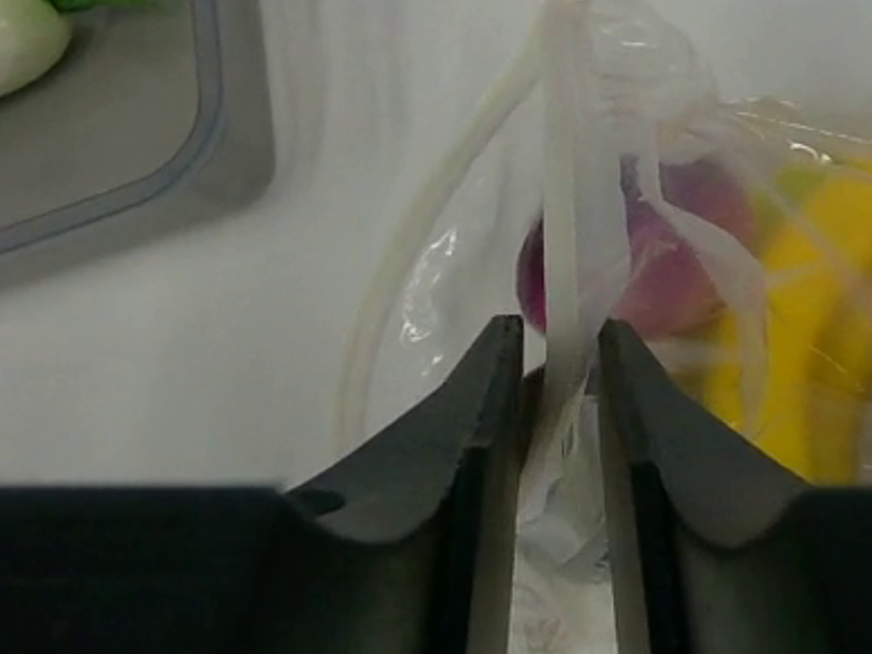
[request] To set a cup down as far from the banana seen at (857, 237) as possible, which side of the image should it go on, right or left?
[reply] left
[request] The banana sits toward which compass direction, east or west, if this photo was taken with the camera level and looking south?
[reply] west
